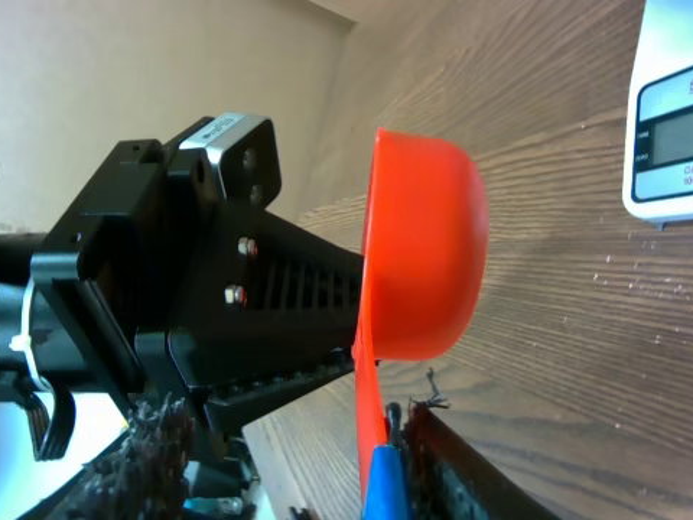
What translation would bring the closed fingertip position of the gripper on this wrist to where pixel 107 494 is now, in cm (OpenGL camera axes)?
(-2.1, 0.5, 3.8)

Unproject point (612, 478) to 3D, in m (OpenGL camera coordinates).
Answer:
(0.116, -0.096, -0.217)

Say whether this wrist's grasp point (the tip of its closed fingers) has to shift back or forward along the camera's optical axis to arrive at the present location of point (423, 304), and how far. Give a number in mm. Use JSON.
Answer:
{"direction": "forward", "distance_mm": 21}

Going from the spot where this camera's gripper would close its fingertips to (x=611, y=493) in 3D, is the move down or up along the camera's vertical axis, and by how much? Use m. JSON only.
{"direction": "down", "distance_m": 0.068}

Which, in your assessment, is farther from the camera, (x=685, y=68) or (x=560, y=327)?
(x=560, y=327)

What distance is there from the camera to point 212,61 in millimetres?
851

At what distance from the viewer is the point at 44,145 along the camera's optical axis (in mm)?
742

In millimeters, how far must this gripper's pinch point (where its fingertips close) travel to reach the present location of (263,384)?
46

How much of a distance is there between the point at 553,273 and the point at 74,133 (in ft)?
2.601

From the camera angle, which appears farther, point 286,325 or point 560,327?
point 560,327

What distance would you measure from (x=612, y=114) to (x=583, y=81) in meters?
0.039

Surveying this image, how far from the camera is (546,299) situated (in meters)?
0.280

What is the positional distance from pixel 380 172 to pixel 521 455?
0.215 meters

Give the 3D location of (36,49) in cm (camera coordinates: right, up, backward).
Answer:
(-51.9, 35.3, -73.1)

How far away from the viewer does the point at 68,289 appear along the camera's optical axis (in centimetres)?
10.7

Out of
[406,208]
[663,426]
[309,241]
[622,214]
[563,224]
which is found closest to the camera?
[406,208]

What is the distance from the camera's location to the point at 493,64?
400 mm

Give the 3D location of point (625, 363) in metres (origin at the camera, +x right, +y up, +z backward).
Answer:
(0.127, -0.047, -0.227)

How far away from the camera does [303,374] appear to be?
0.463 feet

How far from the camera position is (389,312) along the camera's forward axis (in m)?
0.116

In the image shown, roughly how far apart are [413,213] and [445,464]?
5.9 cm

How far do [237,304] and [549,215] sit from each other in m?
0.229

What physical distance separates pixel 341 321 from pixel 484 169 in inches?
10.81

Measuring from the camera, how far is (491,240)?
34.0 cm

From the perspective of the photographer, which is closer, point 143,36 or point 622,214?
point 622,214

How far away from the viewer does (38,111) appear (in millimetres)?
736

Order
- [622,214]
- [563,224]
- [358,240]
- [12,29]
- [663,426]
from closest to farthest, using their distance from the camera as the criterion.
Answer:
1. [663,426]
2. [622,214]
3. [563,224]
4. [358,240]
5. [12,29]
